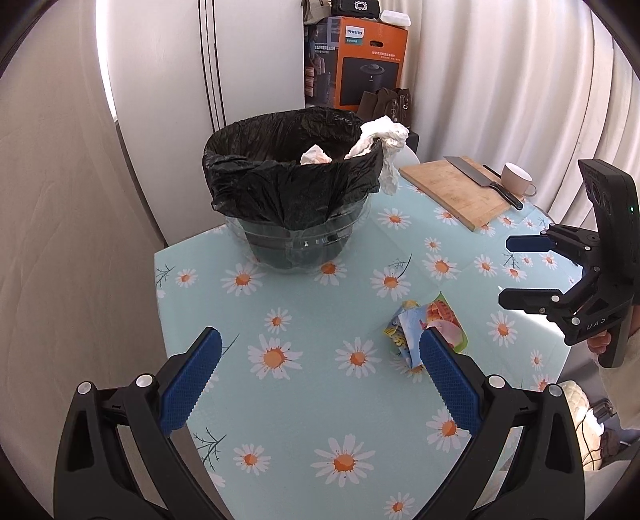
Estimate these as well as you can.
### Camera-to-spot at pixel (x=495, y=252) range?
about 414 mm

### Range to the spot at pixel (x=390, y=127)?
about 290 mm

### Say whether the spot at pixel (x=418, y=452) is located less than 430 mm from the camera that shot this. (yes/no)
yes

